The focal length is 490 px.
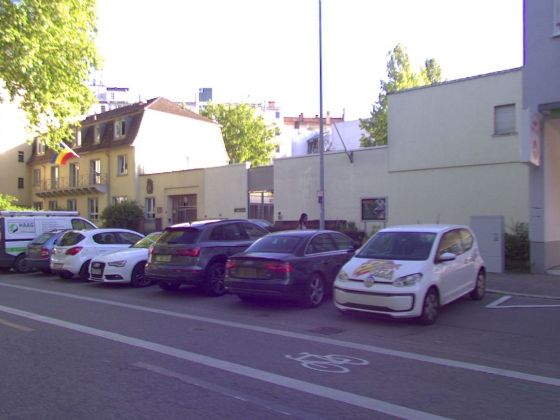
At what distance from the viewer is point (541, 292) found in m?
10.1

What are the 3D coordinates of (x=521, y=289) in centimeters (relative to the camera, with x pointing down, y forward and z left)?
(159, 1038, -495)

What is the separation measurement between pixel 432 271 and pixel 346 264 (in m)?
1.48

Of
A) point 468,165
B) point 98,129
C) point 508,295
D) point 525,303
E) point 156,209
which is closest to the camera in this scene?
point 525,303

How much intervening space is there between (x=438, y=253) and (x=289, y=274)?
2525 mm

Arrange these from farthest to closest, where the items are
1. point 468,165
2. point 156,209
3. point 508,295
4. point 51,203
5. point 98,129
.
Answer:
point 51,203 > point 98,129 > point 156,209 > point 468,165 > point 508,295

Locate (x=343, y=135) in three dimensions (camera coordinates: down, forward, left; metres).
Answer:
(-9.29, 63.66, -8.00)

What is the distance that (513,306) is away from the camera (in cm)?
884

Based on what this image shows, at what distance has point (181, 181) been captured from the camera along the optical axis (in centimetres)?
3527

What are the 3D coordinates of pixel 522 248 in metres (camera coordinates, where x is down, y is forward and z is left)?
(0.96, 12.84, -6.15)

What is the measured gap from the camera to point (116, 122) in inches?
1574

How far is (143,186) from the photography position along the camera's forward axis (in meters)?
38.0

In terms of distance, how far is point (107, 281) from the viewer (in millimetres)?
12031

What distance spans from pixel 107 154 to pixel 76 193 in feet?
15.0

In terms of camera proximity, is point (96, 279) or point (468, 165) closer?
point (96, 279)

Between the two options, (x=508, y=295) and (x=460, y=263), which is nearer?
(x=460, y=263)

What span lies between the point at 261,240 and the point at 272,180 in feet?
66.8

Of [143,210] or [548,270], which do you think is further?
[143,210]

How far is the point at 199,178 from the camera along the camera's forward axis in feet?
112

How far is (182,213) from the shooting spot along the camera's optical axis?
119 feet

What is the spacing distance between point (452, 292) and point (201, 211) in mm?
26959

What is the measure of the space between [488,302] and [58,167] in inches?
1466

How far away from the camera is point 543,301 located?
9209mm
